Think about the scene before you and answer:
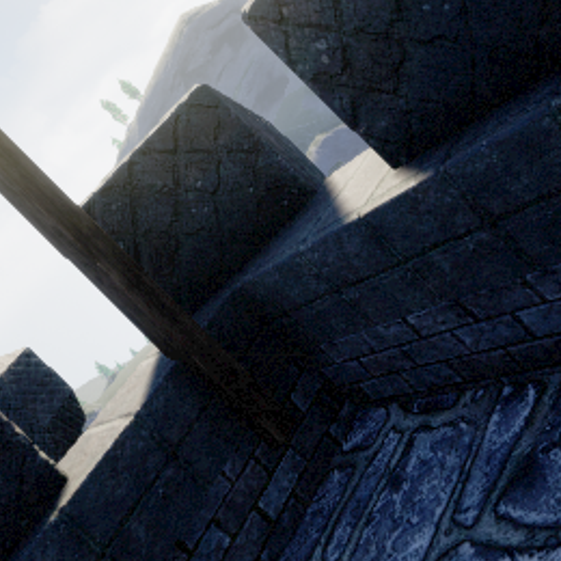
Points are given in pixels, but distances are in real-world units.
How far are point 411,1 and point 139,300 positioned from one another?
6.79 feet

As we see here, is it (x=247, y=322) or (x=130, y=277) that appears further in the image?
(x=247, y=322)

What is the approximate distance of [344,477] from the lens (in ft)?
12.7

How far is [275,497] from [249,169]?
1.78m

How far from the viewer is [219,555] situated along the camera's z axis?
145 inches

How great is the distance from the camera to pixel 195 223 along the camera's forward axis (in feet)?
13.9

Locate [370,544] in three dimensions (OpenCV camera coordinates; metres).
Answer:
(0.38, 1.08, 3.29)

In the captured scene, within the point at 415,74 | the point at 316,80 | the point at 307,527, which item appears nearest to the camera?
the point at 415,74

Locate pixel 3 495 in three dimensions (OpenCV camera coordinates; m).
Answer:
(-1.32, 0.97, 3.51)

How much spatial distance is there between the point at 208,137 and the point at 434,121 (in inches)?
67.7

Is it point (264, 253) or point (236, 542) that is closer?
point (236, 542)

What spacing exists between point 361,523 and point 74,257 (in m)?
1.88

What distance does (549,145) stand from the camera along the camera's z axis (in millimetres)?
2212

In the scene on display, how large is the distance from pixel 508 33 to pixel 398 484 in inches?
82.6

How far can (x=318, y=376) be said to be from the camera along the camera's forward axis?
4.19 metres

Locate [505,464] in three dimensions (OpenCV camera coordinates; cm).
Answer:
(87, 68, 293)

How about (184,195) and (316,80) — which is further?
(184,195)

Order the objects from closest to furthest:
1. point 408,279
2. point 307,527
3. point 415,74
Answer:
point 415,74 → point 408,279 → point 307,527

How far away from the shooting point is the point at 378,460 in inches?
146

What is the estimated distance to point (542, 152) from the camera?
88.4 inches

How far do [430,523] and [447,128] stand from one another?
5.20 feet

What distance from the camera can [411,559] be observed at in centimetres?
300

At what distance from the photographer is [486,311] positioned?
3005 mm
